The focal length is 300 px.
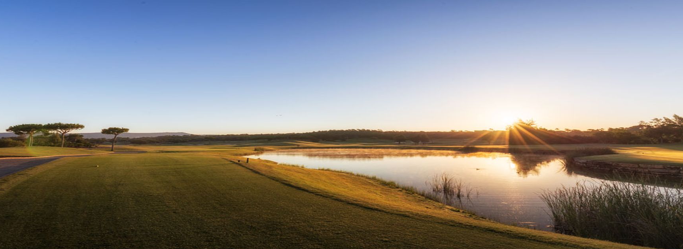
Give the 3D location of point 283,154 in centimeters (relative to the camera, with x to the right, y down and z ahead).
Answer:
(-945, 497, 4965)

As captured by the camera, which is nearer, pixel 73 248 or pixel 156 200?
pixel 73 248

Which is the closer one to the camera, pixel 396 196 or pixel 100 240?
pixel 100 240

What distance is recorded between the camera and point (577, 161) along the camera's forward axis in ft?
100

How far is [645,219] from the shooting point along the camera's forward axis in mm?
7997

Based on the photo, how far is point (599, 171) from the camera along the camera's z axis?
25317 millimetres

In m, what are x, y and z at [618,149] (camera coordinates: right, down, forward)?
(38.70, 3.46, 42.62)

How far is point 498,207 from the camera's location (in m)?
13.0

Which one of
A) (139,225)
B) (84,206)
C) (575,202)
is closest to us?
(139,225)

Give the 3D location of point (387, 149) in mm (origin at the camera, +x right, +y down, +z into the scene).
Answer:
(9807, 5259, 64418)

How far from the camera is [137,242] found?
571 centimetres

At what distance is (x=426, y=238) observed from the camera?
621 centimetres

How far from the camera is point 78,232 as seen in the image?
6.22 meters

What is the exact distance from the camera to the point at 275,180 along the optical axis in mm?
13413

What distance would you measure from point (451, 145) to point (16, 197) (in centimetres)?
7833

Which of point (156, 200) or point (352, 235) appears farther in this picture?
point (156, 200)

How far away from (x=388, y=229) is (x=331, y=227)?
1.29m

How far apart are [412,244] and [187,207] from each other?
614cm

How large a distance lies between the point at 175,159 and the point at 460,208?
62.9 ft

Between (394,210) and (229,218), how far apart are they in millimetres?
4504

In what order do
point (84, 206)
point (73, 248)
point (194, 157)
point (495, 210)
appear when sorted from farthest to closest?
point (194, 157) → point (495, 210) → point (84, 206) → point (73, 248)

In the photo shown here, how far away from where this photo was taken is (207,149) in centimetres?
5329

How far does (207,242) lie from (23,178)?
11739 mm
